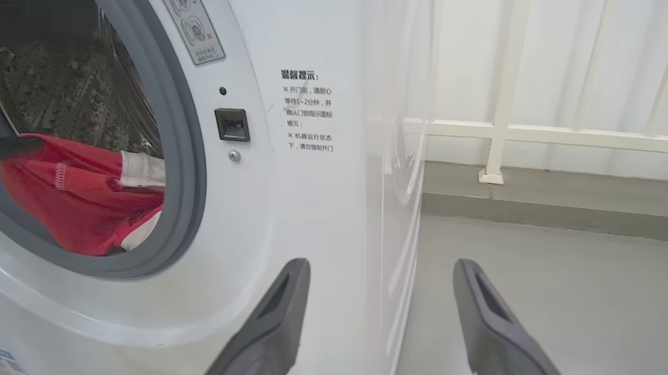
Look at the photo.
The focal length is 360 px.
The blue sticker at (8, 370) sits 55 centimeters from the camera.
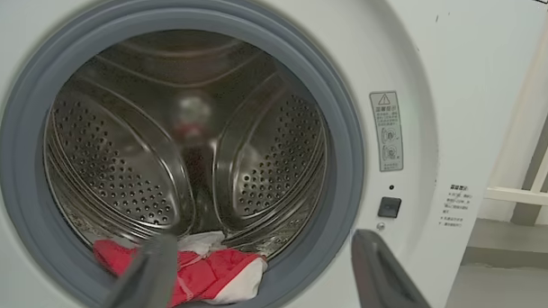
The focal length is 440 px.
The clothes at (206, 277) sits 49 centimeters from the camera.
